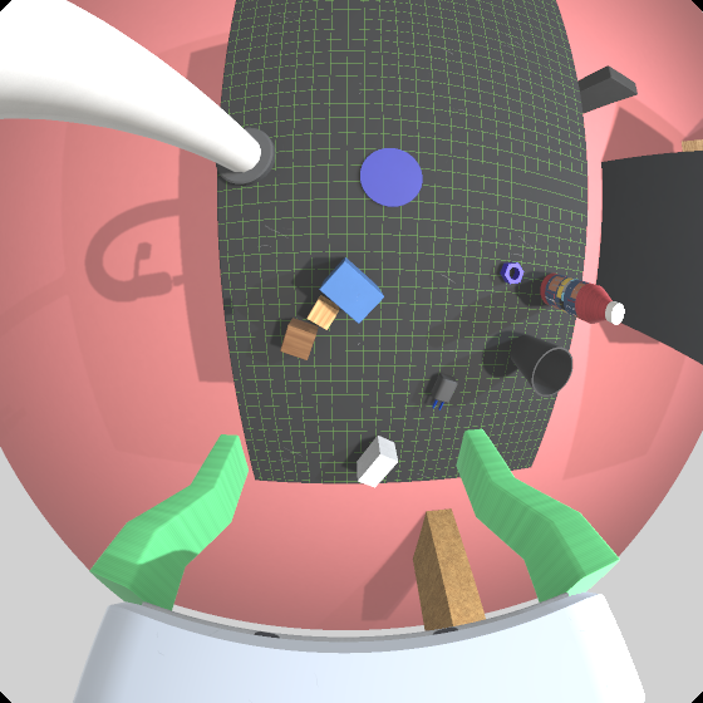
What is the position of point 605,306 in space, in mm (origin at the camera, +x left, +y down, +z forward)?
(-345, -61, 309)

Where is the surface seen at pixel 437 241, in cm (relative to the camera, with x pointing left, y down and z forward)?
(-12.9, -16.5, 42.4)

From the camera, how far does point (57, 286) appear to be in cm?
124.4

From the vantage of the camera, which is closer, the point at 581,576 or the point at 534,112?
the point at 581,576

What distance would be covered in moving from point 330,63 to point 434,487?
204.7 centimetres

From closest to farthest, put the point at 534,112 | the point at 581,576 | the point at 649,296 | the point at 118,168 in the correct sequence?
the point at 581,576, the point at 534,112, the point at 649,296, the point at 118,168

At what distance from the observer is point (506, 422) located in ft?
1.791

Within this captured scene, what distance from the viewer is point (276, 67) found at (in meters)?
0.314

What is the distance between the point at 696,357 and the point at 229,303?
1.591 meters

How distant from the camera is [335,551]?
2.040m

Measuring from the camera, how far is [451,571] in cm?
138.7

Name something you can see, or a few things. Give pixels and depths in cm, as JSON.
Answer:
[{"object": "coaster", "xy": [391, 177], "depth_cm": 38.6}, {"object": "box", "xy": [352, 290], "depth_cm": 36.7}, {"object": "cup", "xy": [547, 368], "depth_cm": 45.1}, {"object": "cube", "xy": [323, 313], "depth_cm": 42.8}, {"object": "charger", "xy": [443, 389], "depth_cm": 48.3}, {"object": "block", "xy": [299, 339], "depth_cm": 43.3}]

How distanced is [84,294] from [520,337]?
6.710 ft

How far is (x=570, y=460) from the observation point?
1766mm

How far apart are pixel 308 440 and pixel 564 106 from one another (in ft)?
2.608

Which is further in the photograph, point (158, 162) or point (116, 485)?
point (116, 485)

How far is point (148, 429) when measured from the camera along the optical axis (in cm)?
160.6

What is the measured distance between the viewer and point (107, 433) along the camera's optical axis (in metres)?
1.634
